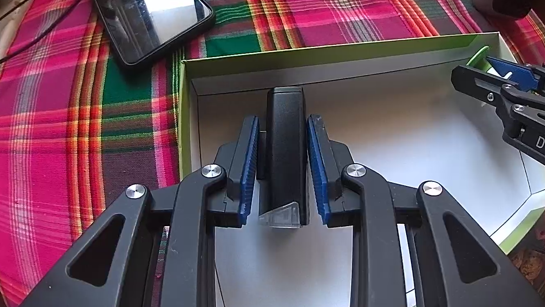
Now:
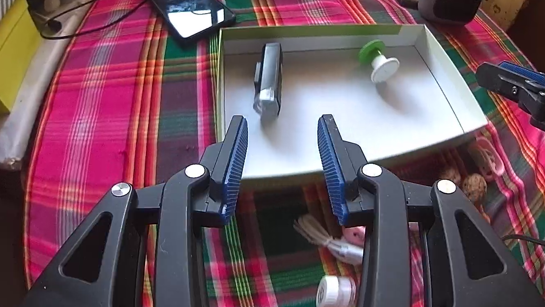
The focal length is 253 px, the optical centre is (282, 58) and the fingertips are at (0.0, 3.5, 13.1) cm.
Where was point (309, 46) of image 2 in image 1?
[346, 76]
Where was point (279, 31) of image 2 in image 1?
[291, 56]
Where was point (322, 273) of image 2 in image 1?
out of view
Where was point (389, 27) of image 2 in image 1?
[459, 38]
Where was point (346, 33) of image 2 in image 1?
[407, 53]
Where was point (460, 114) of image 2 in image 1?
[531, 175]
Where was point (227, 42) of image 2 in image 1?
[197, 79]
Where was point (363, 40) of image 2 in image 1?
[429, 56]
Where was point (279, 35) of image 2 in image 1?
[292, 63]
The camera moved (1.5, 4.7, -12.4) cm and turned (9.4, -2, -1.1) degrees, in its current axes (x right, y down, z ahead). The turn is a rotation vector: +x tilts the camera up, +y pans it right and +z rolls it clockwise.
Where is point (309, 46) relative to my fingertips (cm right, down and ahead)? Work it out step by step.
Same point in image 1: (346, 76)
Lens distortion: small
Corrected for the turn = (346, 76) rotated by (-9.4, 2, 1.1) degrees = (357, 120)
Shift in y = 120 − 46 = 74 px
Pixels from centre = 120 − 58 = 62 px
Depth = (focal length × move down − pixels from centre × move ahead) ÷ shift = (253 × 4.7 − 62 × (-12.4)) ÷ 74 = (1189.1 − (-768.8)) ÷ 74 = 1957.9 ÷ 74 = 26.5 cm
Right of the camera = (x − centre x) × depth ÷ focal length = (309 − 282) × 26.5 ÷ 253 = 2.8 cm
Down from the camera = (y − centre y) × depth ÷ focal length = (46 − 58) × 26.5 ÷ 253 = -1.3 cm
From the fingertips = (right, down, depth) − fingertips = (2.8, -1.3, 26.5) − (0.0, 3.5, 13.1) = (2.8, -4.8, 13.4) cm
Would closing now pinch that exact spot? no
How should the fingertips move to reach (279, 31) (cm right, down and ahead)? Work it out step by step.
Same point in image 1: (291, 56)
Lens distortion: small
Corrected for the turn = (291, 56) rotated by (-9.4, 2, 1.1) degrees = (300, 98)
Shift in y = 98 − 31 = 67 px
Pixels from centre = 98 − 58 = 40 px
Depth = (focal length × move down − pixels from centre × move ahead) ÷ shift = (253 × 4.7 − 40 × (-12.4)) ÷ 67 = (1189.1 − (-496)) ÷ 67 = 1685.1 ÷ 67 = 25.2 cm
Right of the camera = (x − centre x) × depth ÷ focal length = (279 − 282) × 25.2 ÷ 253 = -0.3 cm
Down from the camera = (y − centre y) × depth ÷ focal length = (31 − 58) × 25.2 ÷ 253 = -2.7 cm
From the fingertips = (right, down, depth) − fingertips = (-0.3, -2.7, 25.2) − (0.0, 3.5, 13.1) = (-0.3, -6.2, 12.1) cm
Would closing now pinch that exact spot? no
